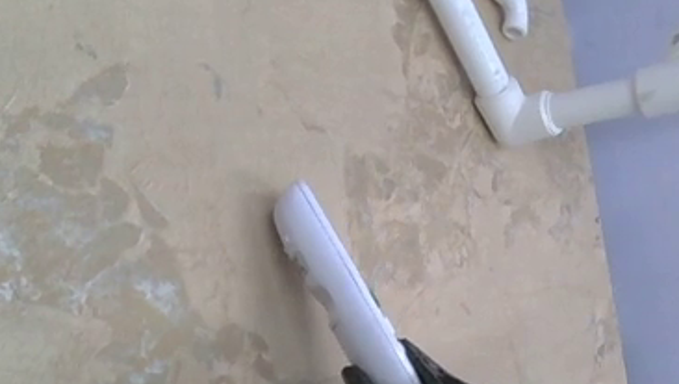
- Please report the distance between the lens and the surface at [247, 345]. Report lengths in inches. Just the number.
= 14.7
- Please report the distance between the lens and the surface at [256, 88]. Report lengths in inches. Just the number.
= 16.3
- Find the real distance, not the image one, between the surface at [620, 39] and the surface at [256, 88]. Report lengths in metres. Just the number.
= 0.508
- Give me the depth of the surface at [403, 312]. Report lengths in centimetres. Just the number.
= 47.8
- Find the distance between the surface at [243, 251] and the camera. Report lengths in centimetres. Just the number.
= 38.5
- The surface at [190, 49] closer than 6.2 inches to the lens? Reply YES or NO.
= NO
